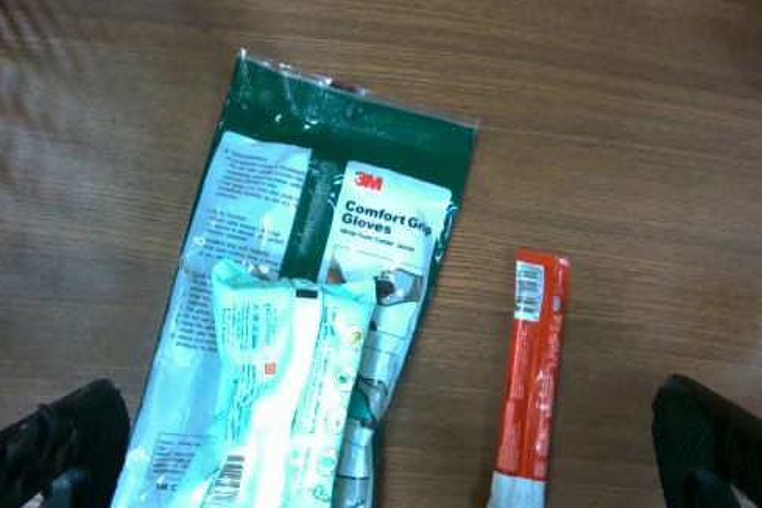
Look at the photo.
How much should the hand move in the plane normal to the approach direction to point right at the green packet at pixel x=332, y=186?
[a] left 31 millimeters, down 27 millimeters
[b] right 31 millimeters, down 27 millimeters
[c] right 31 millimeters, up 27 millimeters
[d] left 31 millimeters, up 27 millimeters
a
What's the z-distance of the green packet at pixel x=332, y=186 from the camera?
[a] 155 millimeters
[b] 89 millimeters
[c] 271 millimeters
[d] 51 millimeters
c
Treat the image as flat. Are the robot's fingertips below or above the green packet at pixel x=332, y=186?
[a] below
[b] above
a
